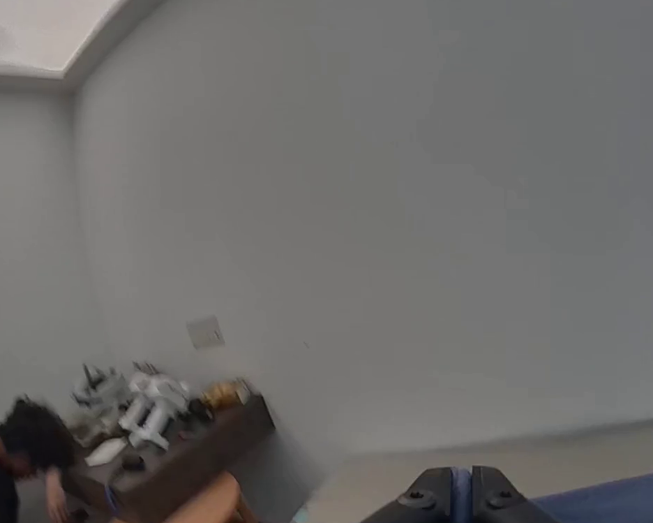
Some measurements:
Prompt: Estimate the distance between the camera and pixel (344,301).
Response: ~1.11 m.

Prompt: How far away from the viewer does pixel (141,201) sit?
Response: ~1.52 m.

Prompt: How far does the camera sit from pixel (595,43)?
Response: ~0.69 m.

Prompt: Along the camera's optical axis, how much farther is pixel (218,346) than pixel (465,246)?
Response: ~0.48 m.

Prompt: Compute the norm of the vector from pixel (141,201) to pixel (218,346).
Response: ~0.65 m.

